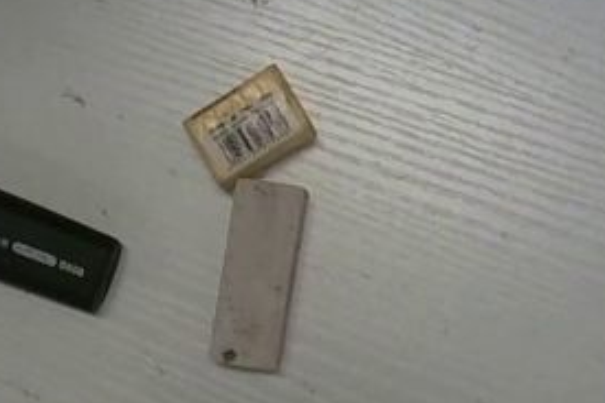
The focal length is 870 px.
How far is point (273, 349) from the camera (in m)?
0.25
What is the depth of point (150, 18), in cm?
26.3
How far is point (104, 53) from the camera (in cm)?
26.6
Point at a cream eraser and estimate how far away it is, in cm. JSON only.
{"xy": [254, 126], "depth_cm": 24.7}
